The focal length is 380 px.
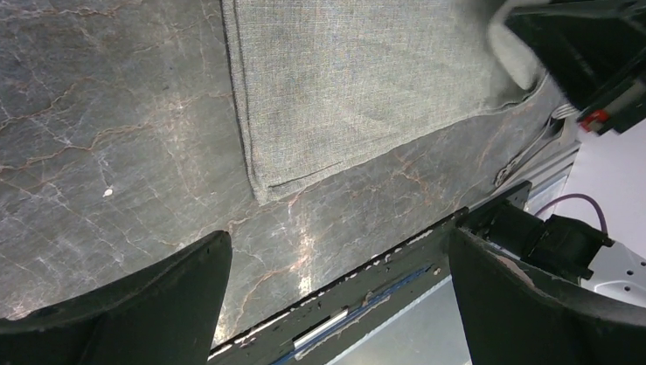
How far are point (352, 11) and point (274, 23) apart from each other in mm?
59

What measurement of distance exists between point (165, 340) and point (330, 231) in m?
0.242

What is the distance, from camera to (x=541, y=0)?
24.3 cm

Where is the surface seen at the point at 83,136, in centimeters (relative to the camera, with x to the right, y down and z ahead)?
(-11.3, -2.2, 18.3)

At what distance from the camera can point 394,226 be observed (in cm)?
39.6

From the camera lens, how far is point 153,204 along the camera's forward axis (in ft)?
0.720

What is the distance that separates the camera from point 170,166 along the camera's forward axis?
0.216m

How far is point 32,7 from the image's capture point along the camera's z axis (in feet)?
0.505

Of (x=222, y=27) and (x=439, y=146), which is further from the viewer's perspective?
(x=439, y=146)

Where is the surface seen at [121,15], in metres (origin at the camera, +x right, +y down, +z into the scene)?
(-0.089, -0.074, 0.172)

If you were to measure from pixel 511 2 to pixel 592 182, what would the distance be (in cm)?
61.0

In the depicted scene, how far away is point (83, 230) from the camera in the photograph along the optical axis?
201mm

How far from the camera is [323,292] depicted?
0.365 m

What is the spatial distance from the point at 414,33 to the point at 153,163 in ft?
0.687

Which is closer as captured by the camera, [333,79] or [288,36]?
[288,36]

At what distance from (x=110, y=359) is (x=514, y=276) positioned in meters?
0.091

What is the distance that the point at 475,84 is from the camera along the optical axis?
374 mm

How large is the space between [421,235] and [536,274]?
1.183 ft

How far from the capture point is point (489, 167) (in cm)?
48.2

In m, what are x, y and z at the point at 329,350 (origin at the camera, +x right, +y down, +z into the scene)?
(0.007, 0.186, 0.413)

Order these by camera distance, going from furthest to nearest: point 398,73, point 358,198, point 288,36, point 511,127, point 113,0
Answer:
point 511,127
point 358,198
point 398,73
point 288,36
point 113,0

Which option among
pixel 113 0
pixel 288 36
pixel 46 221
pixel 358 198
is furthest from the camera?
pixel 358 198
